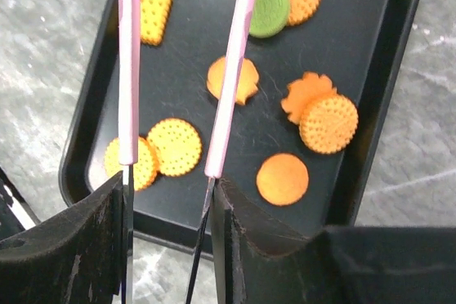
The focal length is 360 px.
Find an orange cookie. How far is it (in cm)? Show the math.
Position in the image: (283, 173)
Edge pixels: (271, 202), (294, 156)
Apparent span = √((294 - 271)² + (202 - 156)²) = 51 px
Real span ≈ 4.3 cm
Distance = focal length · real span / apparent span = 360 · 4.3 / 51 = 30.4 cm
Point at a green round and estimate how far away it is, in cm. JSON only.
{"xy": [269, 14], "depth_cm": 28.8}
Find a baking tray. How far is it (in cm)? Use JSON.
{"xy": [346, 44], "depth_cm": 30.1}
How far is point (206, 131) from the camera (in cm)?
31.0
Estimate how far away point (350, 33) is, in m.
0.300
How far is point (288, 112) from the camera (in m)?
0.304
